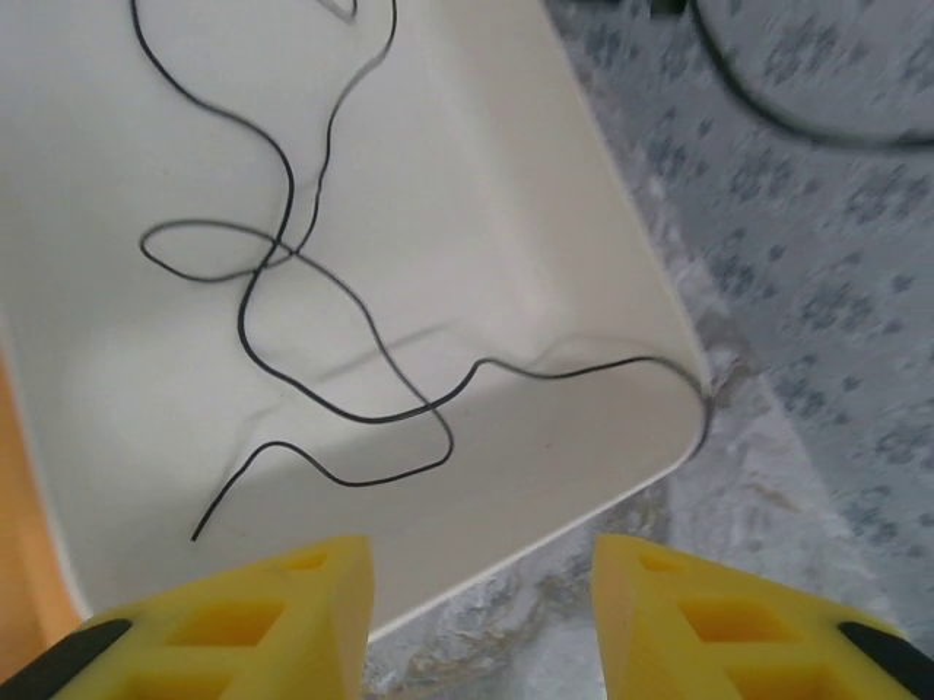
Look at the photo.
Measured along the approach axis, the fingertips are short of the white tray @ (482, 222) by 264 millimetres.
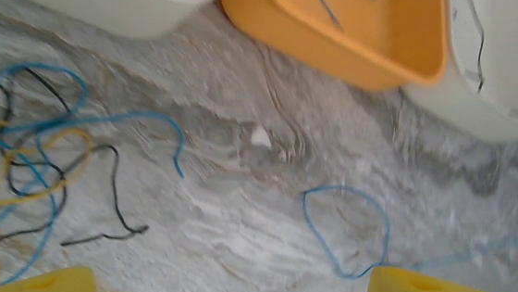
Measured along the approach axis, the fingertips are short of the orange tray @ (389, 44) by 353 millimetres.
